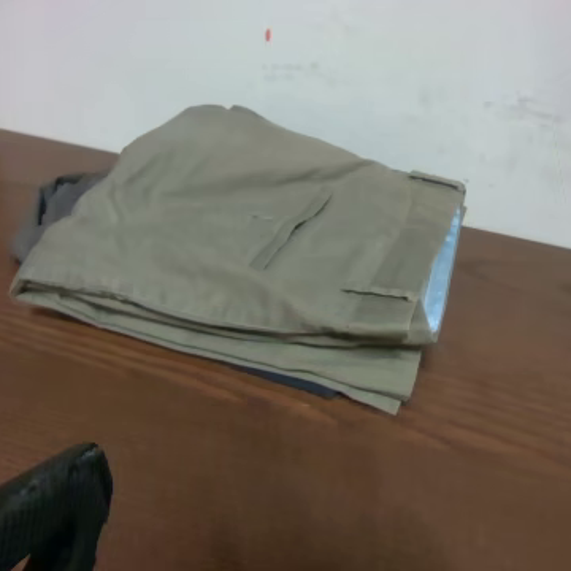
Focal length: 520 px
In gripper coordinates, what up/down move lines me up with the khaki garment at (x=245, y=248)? 66 mm down.
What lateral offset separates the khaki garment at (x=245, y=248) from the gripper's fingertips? 77 mm left.
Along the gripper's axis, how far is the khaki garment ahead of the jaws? Approximately 273 mm.
